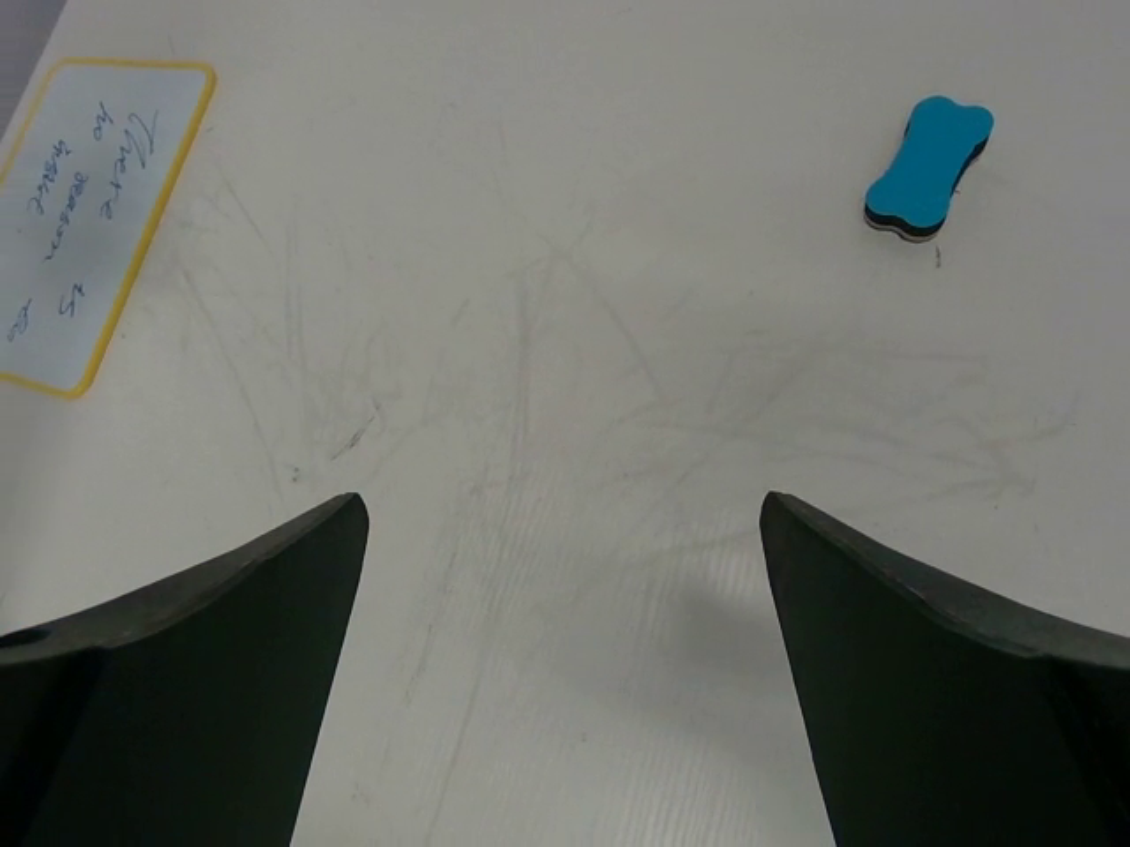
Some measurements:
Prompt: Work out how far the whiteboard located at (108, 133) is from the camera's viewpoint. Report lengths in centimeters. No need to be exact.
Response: 59 cm

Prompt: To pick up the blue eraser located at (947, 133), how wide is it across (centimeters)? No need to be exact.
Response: 3 cm

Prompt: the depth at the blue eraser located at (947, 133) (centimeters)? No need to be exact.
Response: 35 cm

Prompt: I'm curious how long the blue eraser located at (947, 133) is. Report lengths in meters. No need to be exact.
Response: 0.07 m

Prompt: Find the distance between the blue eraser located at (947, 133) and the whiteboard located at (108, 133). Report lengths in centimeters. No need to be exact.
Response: 64 cm

